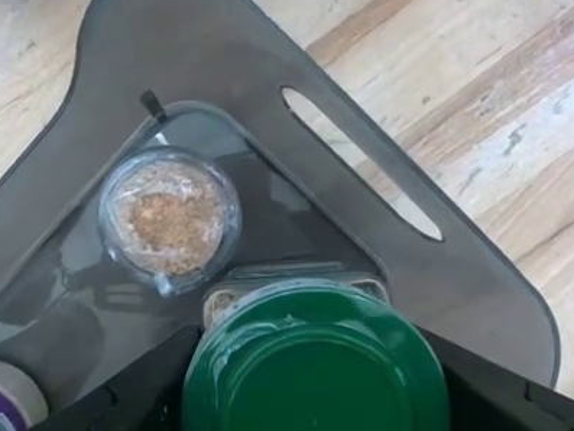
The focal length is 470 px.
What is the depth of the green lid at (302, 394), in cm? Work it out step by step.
Real span: about 4.3 cm
Endpoints: (182, 394), (447, 394)
Span in pixels = 447 - 182 = 265 px
Depth = focal length * real span / span in pixels = 470 * 4.3 / 265 = 7.6 cm
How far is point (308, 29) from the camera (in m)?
0.17
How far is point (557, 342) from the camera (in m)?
0.20
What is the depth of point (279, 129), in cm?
17.7
